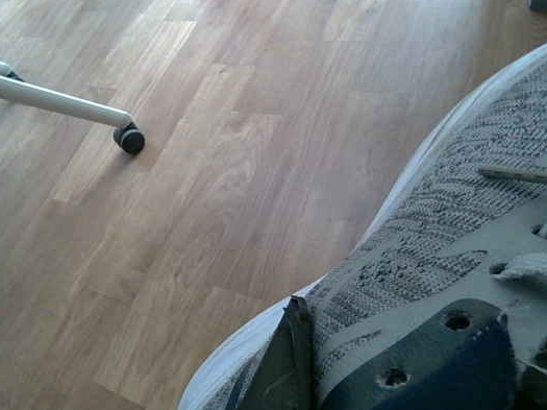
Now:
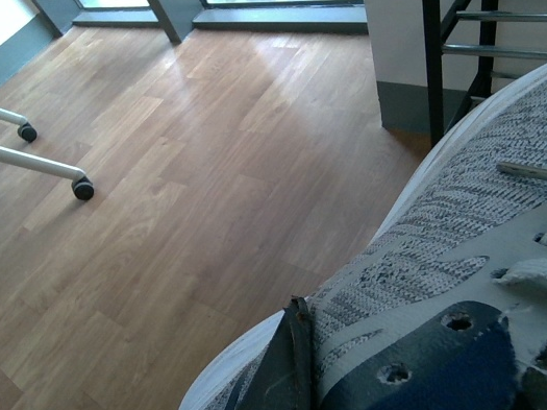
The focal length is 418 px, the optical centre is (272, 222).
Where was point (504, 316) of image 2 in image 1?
on the gripper
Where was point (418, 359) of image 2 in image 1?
on the gripper
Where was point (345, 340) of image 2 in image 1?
on the gripper
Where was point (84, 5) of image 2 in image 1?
out of view
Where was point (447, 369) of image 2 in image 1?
on the gripper
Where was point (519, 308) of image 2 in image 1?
on the gripper
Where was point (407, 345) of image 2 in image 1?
on the gripper
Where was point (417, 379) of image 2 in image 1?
on the gripper
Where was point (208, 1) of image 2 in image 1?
out of view
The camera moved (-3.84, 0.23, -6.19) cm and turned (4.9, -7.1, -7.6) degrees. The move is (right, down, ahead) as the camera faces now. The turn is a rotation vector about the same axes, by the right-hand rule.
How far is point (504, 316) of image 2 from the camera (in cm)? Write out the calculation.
Match in image 1: it moves with the camera, so can't triangulate
Depth ≈ 6.9 cm
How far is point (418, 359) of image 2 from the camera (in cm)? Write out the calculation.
Match in image 1: it moves with the camera, so can't triangulate
Depth ≈ 6.6 cm
